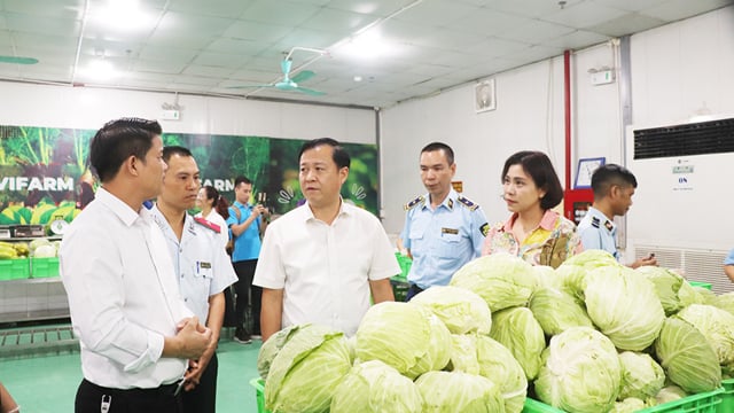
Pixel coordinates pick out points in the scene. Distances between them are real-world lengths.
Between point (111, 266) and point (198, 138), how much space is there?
7.40 metres

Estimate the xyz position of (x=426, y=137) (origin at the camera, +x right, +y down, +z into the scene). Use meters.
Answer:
(1.01, -1.19, 9.07)

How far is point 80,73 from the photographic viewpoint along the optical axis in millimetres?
7297

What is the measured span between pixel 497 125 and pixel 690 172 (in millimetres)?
2877

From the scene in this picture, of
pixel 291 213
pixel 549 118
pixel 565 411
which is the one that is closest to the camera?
pixel 565 411

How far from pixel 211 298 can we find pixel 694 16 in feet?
17.5

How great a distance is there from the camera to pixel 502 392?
1.19 m

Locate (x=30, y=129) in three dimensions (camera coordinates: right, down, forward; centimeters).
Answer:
(-482, -111, 757)

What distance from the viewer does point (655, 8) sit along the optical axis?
501cm

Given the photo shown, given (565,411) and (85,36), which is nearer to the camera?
(565,411)

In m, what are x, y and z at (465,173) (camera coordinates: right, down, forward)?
(1.52, -0.51, 8.23)

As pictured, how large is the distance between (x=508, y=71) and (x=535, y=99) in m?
0.66

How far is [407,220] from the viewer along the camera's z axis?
4.03 m

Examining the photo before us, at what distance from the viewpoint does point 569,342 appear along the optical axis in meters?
1.30

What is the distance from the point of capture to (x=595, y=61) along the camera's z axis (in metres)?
6.22

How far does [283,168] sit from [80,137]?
10.4ft

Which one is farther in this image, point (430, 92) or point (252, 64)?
point (430, 92)

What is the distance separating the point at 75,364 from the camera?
5215mm

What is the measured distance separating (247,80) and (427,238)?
209 inches

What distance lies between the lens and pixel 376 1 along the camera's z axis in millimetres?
4785

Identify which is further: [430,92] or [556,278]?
[430,92]

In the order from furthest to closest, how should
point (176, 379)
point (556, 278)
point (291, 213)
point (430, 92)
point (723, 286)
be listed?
1. point (430, 92)
2. point (723, 286)
3. point (291, 213)
4. point (176, 379)
5. point (556, 278)

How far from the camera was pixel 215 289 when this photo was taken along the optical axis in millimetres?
2652
